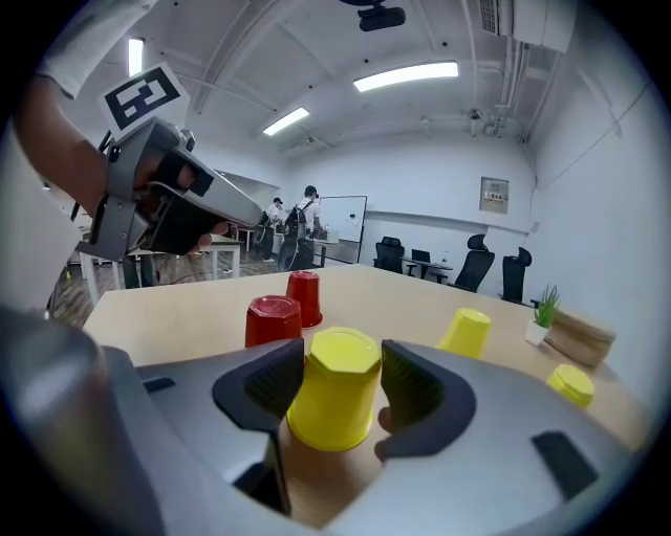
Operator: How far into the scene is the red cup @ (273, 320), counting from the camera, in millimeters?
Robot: about 116 millimeters
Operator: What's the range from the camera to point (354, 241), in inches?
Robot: about 117.1 inches
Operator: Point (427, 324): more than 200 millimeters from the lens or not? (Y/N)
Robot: Y
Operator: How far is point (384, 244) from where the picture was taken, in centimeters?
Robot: about 267.3 centimeters
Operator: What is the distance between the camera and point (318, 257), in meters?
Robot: about 3.713 meters
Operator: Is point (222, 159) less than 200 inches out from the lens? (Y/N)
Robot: Y
